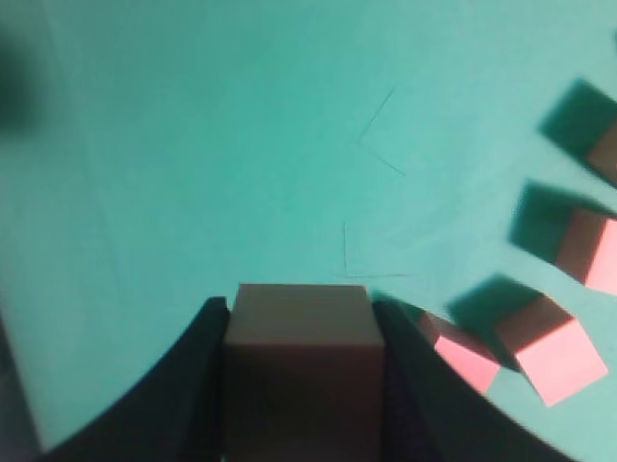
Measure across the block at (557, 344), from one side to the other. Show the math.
True size ≈ 3.2 cm
Edge pixels: (521, 368), (583, 329)
Size in the image = √((583 − 521)² + (368 − 329)²) = 73 px
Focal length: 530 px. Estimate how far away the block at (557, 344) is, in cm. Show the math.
Distance = focal length × true size ÷ size in the image = 530 × 3.2 ÷ 73 = 23.2 cm
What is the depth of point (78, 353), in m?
0.27
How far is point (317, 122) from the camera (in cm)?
25.0
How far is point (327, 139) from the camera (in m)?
0.25
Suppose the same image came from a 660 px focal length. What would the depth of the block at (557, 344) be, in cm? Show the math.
Distance = focal length × true size ÷ size in the image = 660 × 3.2 ÷ 73 = 28.9 cm
